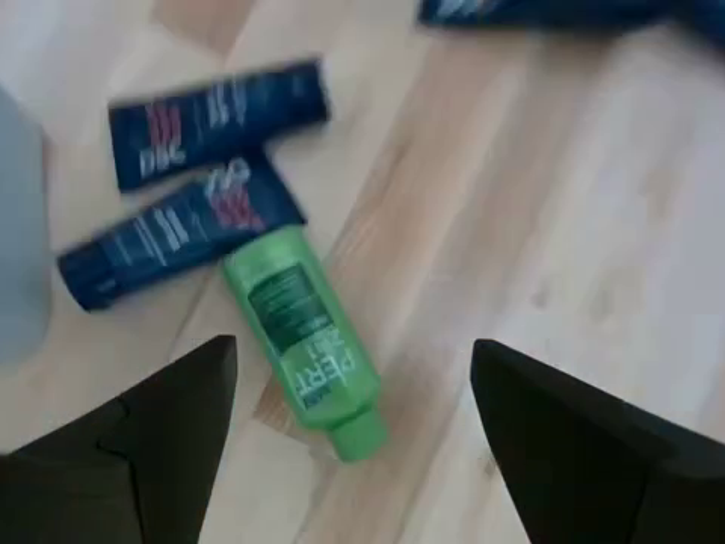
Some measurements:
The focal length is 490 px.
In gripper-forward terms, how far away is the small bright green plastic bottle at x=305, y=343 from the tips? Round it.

Looks like 7 cm.

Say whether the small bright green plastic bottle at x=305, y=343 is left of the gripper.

Yes.

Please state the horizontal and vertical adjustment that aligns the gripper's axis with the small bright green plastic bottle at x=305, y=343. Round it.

You'd move 1 cm left and 4 cm down.

